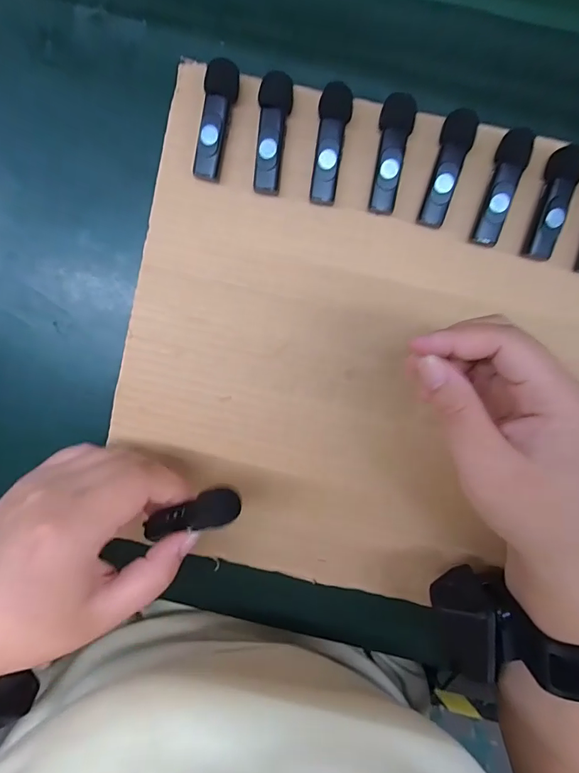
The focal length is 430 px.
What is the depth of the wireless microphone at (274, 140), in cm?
25.5
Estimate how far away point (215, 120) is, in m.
0.249
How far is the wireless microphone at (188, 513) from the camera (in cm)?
23.1
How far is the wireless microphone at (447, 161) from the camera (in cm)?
25.2
